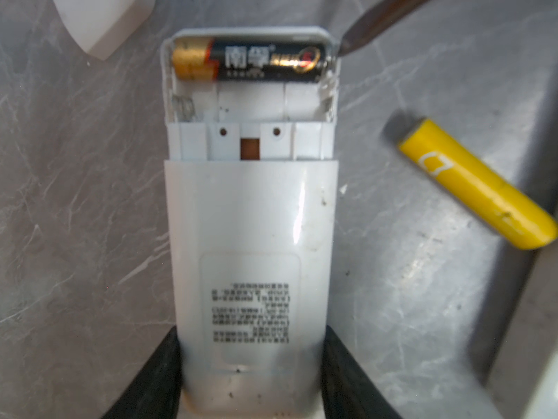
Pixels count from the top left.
If I stand where the camera is, which way do I move my hand to go from the black-and-gold battery at <205, 58> to the smooth yellow cylindrical battery at <500, 204>, left or right?
Answer: Right
Which should a helper touch first if told to work through the objects from left to right in this photo, the smooth yellow cylindrical battery at <500, 204> or the black-and-gold battery at <205, 58>?
Answer: The black-and-gold battery
Moving your eyes downward from the top of the picture, which do you hit first: the black-and-gold battery at <205, 58> or the smooth yellow cylindrical battery at <500, 204>?
Answer: The black-and-gold battery
